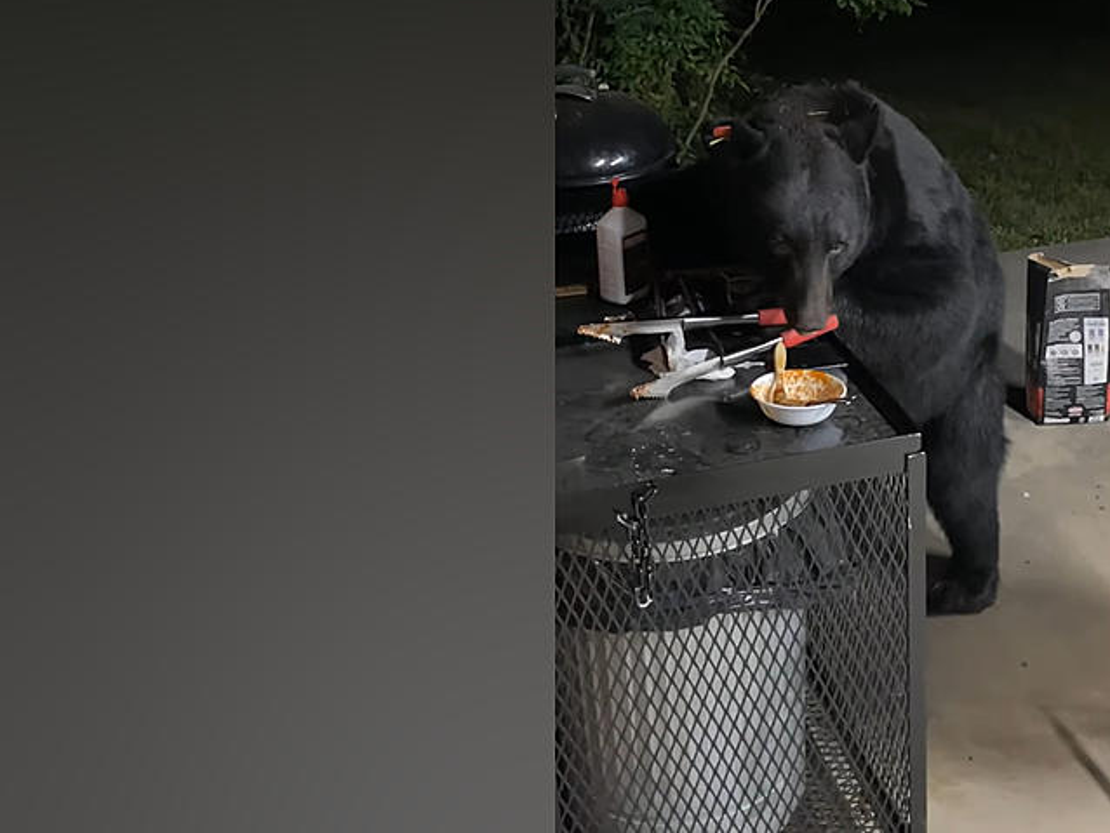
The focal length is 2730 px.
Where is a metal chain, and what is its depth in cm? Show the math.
Position in the image: (639, 541)
Edge pixels: (639, 487), (641, 607)
Size in pixels = sqrt((641 - 639)^2 + (607 - 487)^2) = 120 px
Physical size: about 21.5 cm
Distance = focal length * physical size / size in pixels = 2730 * 21.5 / 120 = 489.1 cm
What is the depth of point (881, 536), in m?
5.184
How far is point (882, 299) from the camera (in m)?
6.460
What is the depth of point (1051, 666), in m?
6.722
